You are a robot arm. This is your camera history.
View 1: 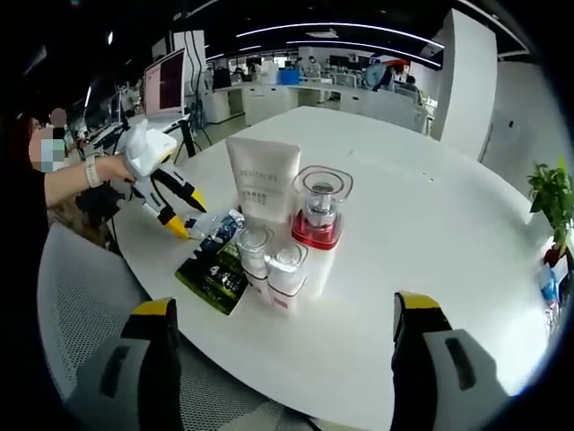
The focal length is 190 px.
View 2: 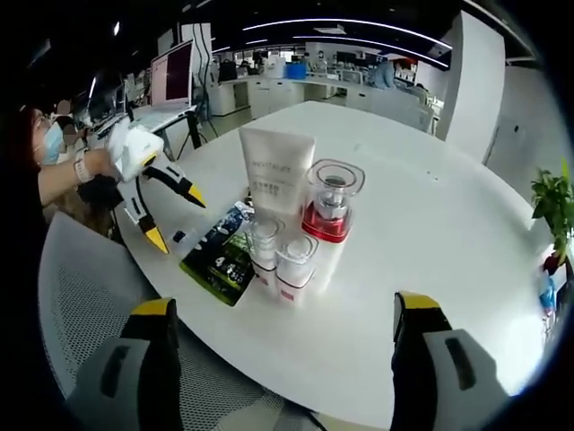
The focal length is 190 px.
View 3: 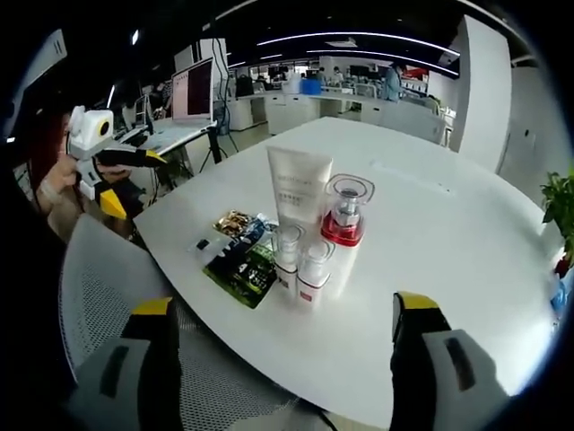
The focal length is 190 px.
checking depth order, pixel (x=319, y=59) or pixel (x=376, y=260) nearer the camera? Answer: Pixel (x=376, y=260)
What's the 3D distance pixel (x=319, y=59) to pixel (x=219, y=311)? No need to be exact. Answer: 567 centimetres
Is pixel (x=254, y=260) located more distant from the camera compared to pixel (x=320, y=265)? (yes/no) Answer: Yes
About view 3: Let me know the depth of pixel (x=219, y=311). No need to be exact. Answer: 23 centimetres
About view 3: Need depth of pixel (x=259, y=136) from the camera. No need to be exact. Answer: 303 centimetres
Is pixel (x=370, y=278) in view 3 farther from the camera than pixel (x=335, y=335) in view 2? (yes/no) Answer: Yes
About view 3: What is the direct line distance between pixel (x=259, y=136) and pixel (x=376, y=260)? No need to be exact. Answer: 315 centimetres
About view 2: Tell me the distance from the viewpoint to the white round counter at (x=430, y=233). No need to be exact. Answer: 28 centimetres
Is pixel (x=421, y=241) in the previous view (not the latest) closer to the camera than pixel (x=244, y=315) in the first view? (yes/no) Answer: No
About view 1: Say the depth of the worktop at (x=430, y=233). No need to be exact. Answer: 28 centimetres
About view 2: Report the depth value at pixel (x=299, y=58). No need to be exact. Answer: 365 centimetres
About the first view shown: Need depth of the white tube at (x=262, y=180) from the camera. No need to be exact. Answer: 14 centimetres
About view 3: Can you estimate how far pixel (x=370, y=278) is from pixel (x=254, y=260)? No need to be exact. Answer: 18 centimetres
